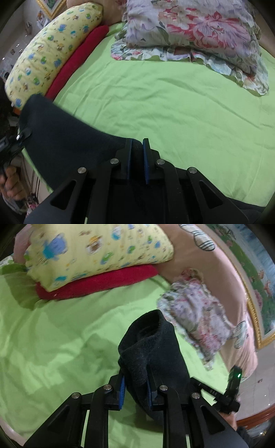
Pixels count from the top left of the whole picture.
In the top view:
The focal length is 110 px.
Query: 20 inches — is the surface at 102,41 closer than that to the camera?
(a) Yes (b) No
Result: (a)
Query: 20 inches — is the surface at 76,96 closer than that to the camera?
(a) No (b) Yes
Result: (b)
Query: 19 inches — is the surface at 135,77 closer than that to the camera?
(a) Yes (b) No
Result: (a)
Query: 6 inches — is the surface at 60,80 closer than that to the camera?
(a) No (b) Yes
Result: (a)
